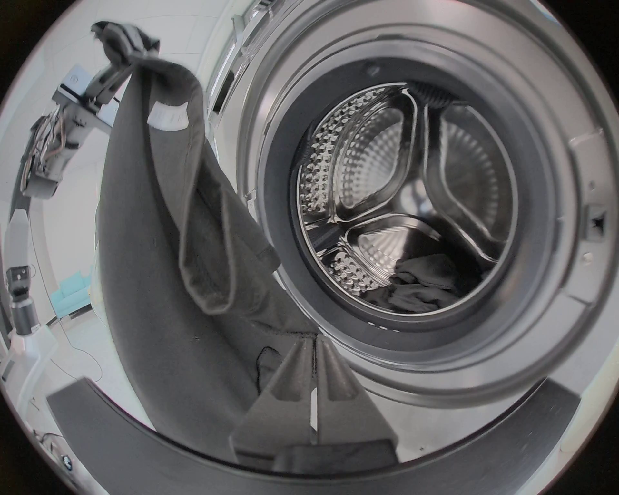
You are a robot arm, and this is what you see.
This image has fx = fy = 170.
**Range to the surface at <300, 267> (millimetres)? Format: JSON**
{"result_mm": 288}

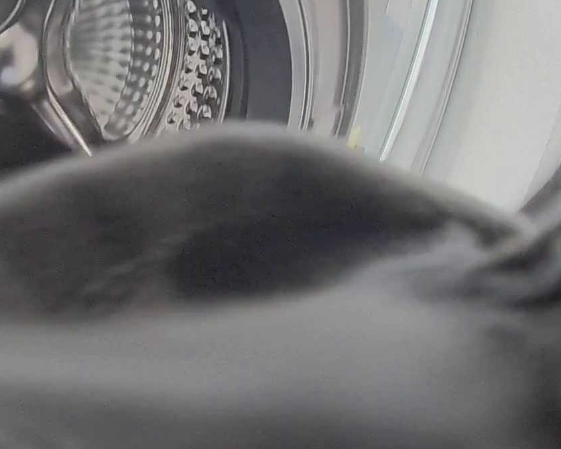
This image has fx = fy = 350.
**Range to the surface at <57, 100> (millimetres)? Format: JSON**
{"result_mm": 348}

